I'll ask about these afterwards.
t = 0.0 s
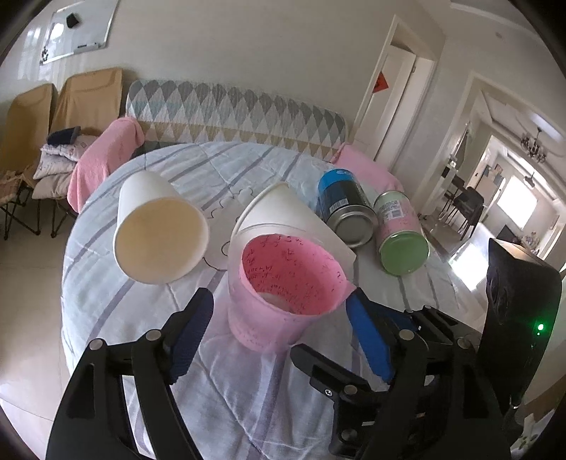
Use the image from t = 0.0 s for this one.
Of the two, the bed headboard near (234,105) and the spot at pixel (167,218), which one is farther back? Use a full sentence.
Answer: Looking at the bed headboard near (234,105) and the spot at pixel (167,218), the one further back is the bed headboard near (234,105).
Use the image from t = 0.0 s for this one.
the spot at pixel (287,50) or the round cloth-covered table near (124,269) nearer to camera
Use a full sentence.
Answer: Of the spot at pixel (287,50) and the round cloth-covered table near (124,269), the one in front from the camera's view is the round cloth-covered table near (124,269).
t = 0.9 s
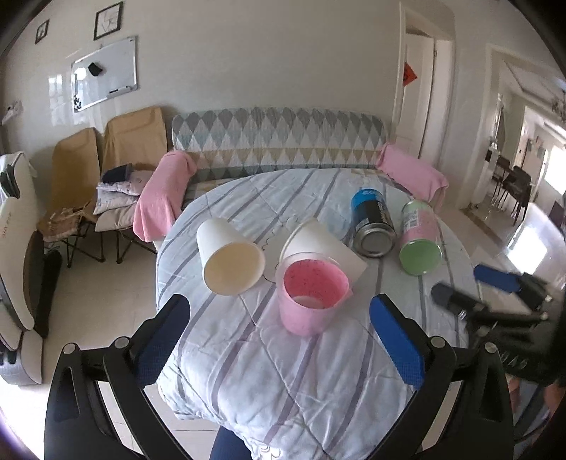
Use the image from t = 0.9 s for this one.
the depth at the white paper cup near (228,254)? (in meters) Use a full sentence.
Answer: The white paper cup near (228,254) appears at a camera distance of 0.222 meters.
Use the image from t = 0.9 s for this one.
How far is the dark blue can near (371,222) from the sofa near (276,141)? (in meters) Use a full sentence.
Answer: A string stretched from the dark blue can near (371,222) to the sofa near (276,141) would measure 1.198 meters.
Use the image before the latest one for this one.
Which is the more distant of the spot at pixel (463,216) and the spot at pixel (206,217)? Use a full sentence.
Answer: Of the spot at pixel (463,216) and the spot at pixel (206,217), the camera is farther from the spot at pixel (463,216).
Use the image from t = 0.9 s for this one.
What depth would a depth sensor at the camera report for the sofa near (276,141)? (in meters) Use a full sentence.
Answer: Along the camera's viewing axis, the sofa near (276,141) is 1.319 meters out.
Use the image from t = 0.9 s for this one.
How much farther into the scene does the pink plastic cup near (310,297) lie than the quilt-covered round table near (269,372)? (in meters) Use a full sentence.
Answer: Along the viewing axis, the pink plastic cup near (310,297) lies beyond the quilt-covered round table near (269,372) by 0.068 meters.
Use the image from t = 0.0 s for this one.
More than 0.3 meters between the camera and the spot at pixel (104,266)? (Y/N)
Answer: N
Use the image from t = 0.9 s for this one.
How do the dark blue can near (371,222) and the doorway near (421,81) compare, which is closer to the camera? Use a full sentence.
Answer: Of the dark blue can near (371,222) and the doorway near (421,81), the one in front from the camera's view is the dark blue can.
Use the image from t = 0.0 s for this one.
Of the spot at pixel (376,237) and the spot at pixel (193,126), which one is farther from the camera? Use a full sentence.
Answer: For the spot at pixel (193,126) versus the spot at pixel (376,237), the deeper object is the spot at pixel (193,126).
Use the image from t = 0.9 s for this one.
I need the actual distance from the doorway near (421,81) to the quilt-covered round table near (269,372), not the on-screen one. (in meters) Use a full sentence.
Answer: Measured in 3D, the distance from the doorway near (421,81) to the quilt-covered round table near (269,372) is 3.122 meters.
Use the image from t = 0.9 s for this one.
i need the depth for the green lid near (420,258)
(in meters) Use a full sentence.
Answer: The distance between the lens and the green lid near (420,258) is 0.255 meters.
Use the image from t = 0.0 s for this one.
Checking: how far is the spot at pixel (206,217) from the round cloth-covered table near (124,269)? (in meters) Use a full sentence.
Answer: As the crow flies, the spot at pixel (206,217) to the round cloth-covered table near (124,269) is 0.116 meters.
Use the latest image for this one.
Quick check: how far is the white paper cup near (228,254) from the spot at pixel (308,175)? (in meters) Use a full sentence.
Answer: Taking depth into account, the white paper cup near (228,254) and the spot at pixel (308,175) are 0.362 meters apart.
